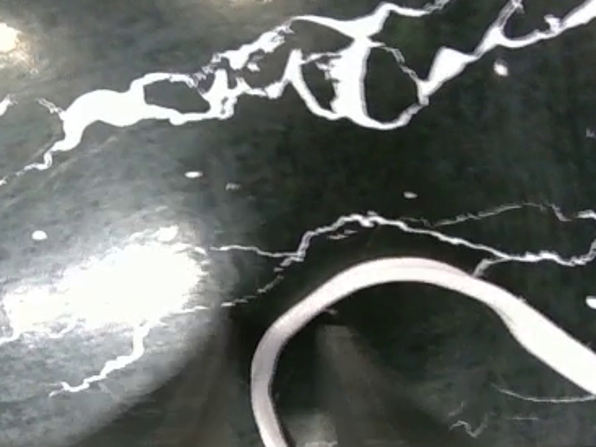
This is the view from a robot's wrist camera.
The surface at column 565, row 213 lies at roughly 14.7 cm from the camera.
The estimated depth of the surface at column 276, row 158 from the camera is 14.5 cm.
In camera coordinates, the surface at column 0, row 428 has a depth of 15.4 cm.
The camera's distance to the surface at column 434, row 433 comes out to 8.5 cm.
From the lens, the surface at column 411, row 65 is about 14.2 cm away.
